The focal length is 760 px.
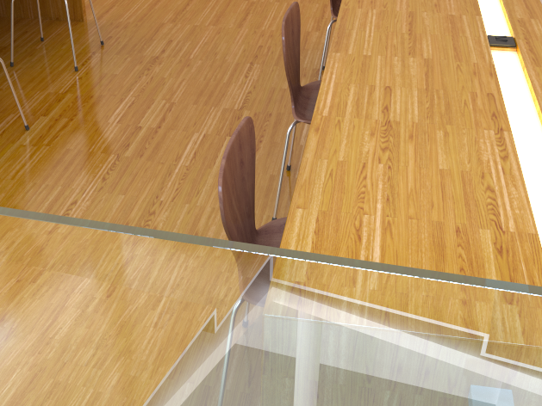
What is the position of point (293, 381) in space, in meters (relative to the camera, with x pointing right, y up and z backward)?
(0.04, -0.32, -1.36)

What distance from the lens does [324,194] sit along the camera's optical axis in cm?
173

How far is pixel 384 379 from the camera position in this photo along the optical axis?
51.6 inches

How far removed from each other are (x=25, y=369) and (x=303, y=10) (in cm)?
380

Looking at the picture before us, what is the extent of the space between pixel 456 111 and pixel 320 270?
3.50ft

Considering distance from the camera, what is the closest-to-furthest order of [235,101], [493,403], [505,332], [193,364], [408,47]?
[505,332] < [493,403] < [193,364] < [408,47] < [235,101]

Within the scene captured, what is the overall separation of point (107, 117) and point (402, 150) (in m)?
1.92

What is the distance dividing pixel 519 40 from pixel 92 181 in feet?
5.39

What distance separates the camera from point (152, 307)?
4.43 ft

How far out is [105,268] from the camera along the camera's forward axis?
133cm

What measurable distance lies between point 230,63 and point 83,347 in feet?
9.37

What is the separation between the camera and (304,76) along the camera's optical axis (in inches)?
156

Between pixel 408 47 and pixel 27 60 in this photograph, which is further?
pixel 27 60

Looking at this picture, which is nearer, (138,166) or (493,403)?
(493,403)

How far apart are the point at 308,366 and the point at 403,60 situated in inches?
54.9

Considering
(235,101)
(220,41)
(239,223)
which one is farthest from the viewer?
(220,41)

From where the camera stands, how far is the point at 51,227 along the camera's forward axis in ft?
4.30

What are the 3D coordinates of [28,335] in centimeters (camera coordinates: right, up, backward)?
(-47, -26, -146)

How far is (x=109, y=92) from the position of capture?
12.3ft

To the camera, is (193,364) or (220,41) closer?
(193,364)

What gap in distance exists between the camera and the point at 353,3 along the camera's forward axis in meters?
2.98

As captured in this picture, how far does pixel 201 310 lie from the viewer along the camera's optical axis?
1.33m

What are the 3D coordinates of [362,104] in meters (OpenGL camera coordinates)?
(0.25, 0.28, -2.16)
